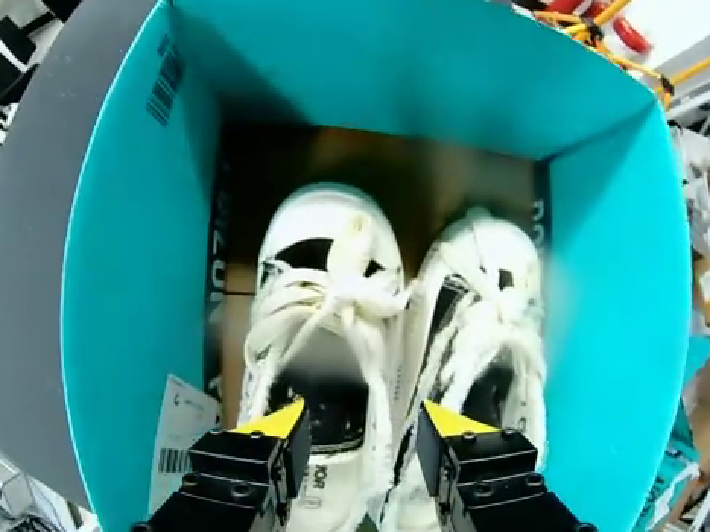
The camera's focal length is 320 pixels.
<question>So is the white paper tag at (183, 432) further from the camera than 20 centimetres, would you say?</question>
<answer>no</answer>
<question>Distance to the spot at pixel (569, 285) exceeds distance to the spot at pixel (488, 55) by how much? Tell me briefly.</question>
<answer>About 6.3 centimetres further away.</answer>
<question>More than 30 centimetres between the camera and the spot at pixel (210, 231)?</question>
<answer>no</answer>
